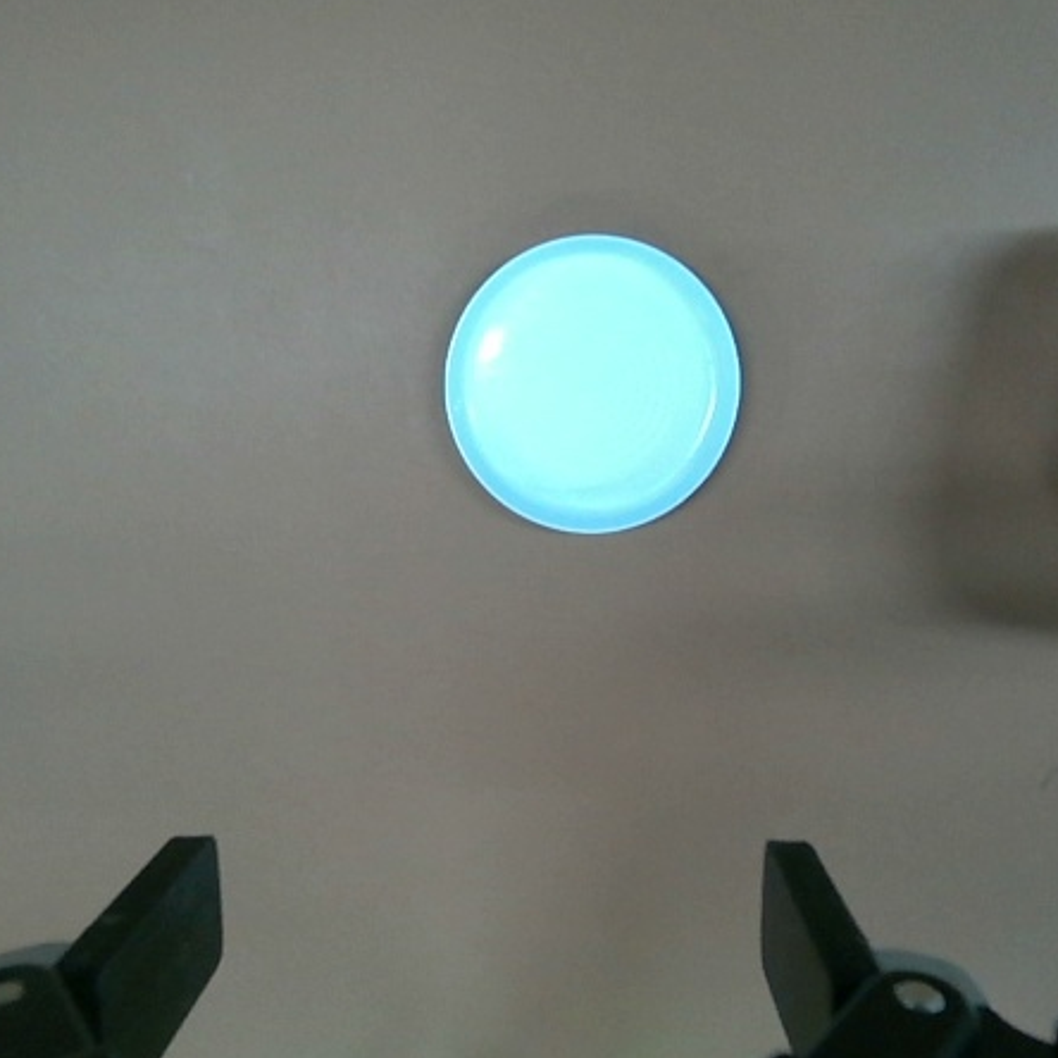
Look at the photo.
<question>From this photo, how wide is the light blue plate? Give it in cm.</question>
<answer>Around 19cm.</answer>
